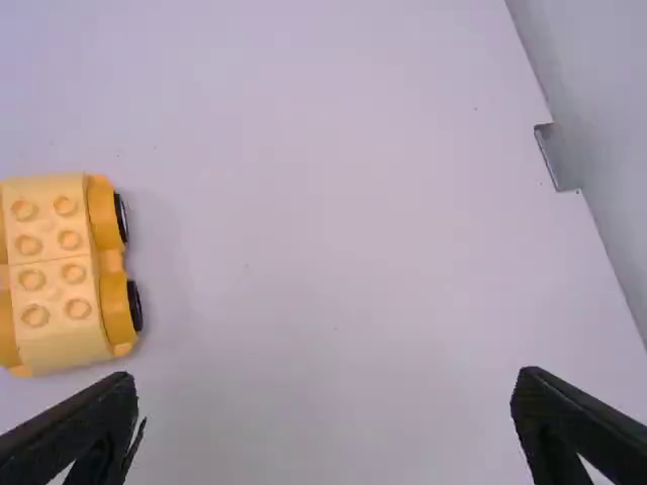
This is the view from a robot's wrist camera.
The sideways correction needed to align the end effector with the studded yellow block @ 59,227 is 4.7 inches to the left.
